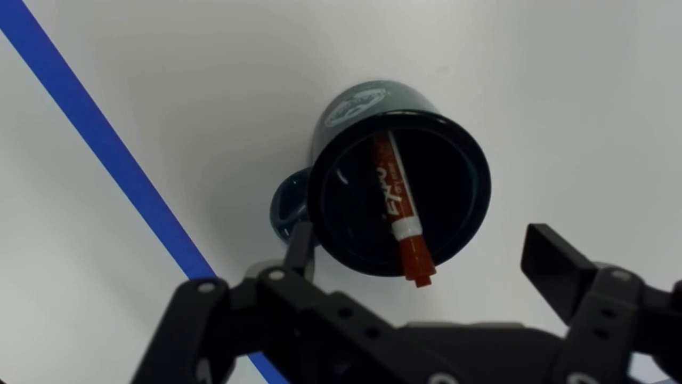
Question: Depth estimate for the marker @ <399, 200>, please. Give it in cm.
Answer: 22.5 cm.

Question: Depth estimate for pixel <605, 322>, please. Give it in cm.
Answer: 8.8 cm.

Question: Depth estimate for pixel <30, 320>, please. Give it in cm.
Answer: 36.5 cm.

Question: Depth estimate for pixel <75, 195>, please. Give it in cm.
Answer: 30.5 cm.

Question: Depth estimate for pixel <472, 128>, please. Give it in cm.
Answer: 29.1 cm.

